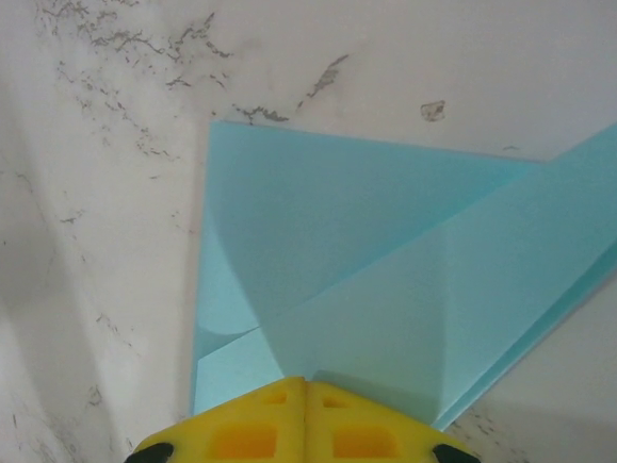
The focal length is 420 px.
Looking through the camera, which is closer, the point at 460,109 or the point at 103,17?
the point at 460,109

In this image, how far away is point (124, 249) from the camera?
0.136 m

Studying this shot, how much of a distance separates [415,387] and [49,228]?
0.160 m

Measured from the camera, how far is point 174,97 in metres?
0.110

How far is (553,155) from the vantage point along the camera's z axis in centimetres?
6.0

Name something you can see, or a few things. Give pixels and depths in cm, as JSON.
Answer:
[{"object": "paper", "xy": [389, 268], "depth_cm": 7.8}]

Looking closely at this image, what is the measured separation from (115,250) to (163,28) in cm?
7.2

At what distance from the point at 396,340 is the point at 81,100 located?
0.130 m

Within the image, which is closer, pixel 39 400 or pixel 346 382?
pixel 346 382

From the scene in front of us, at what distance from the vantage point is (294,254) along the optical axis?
91mm

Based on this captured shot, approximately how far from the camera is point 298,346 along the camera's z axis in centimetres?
9.3

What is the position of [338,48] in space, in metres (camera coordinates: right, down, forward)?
(0.006, -0.034, 0.079)

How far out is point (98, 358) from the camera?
0.157m

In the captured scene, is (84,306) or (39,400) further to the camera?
(39,400)

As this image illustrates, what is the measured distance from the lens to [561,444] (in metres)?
0.064

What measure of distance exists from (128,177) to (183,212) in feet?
0.093

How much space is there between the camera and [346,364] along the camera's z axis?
0.086m

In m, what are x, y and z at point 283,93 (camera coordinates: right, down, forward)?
(-0.005, -0.029, 0.088)
